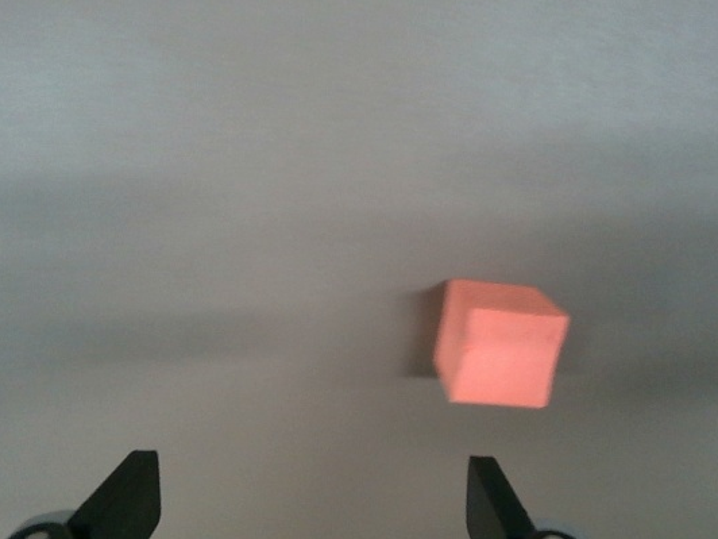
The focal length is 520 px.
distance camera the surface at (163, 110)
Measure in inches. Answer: About 12.7in
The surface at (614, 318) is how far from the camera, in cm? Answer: About 37.3cm
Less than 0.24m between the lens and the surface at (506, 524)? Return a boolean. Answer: True
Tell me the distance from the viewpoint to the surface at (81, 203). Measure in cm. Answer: About 33.5cm
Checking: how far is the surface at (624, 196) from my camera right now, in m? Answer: About 0.351m
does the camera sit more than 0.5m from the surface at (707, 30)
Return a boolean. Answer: False
